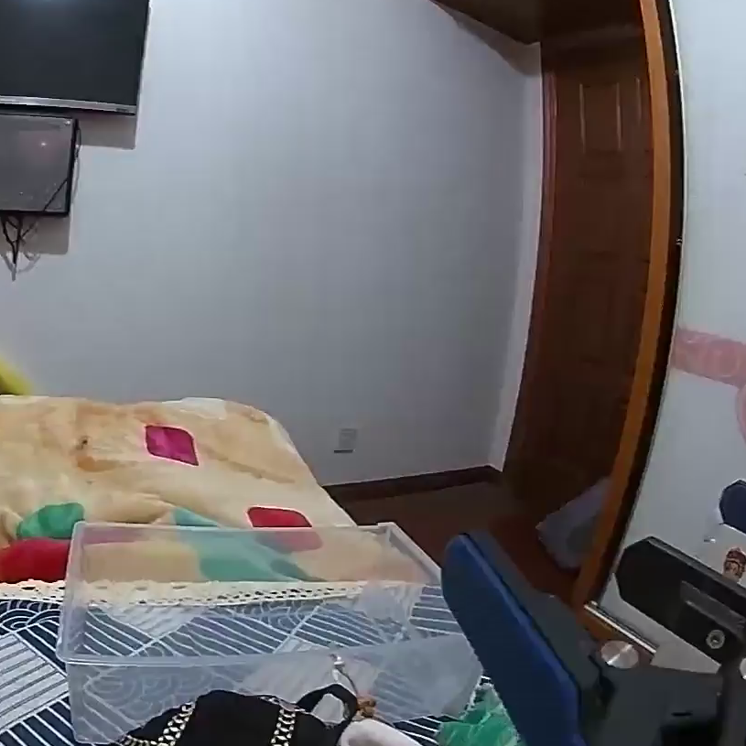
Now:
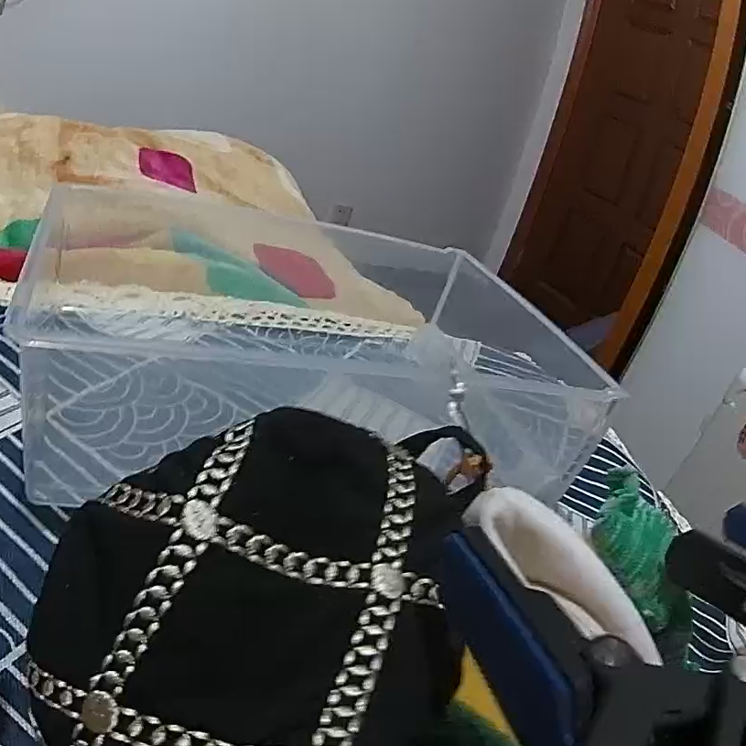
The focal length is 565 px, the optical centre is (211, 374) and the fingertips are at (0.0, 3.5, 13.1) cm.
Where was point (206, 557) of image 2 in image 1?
out of view
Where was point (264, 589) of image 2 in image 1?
out of view
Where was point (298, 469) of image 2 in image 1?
[220, 725]
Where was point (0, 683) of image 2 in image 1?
out of view
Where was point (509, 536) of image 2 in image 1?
out of view
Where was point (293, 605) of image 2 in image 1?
out of view
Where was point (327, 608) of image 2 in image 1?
out of view
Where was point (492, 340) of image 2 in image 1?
[429, 584]
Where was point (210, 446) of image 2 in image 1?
[172, 714]
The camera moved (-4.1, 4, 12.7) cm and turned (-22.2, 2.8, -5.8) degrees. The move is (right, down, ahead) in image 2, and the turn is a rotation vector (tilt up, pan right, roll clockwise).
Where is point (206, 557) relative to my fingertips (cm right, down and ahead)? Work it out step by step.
Same point in image 1: out of view, so can't triangulate
Depth by eye: about 11.8 cm
Right of the camera: about -0.1 cm
Down from the camera: about 4.0 cm
Offset = (right, down, depth) - fingertips = (-0.1, 4.0, 11.8) - (0.0, 3.5, 13.1) = (-0.1, 0.5, -1.3) cm
Between the fingers? yes
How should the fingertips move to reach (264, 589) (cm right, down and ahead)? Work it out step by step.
Same point in image 1: out of view, so can't triangulate
Depth by eye: about 11.5 cm
Right of the camera: about 1.2 cm
Down from the camera: about 4.6 cm
Offset = (right, down, depth) - fingertips = (1.2, 4.6, 11.5) - (0.0, 3.5, 13.1) = (1.2, 1.1, -1.6) cm
Between the fingers? yes
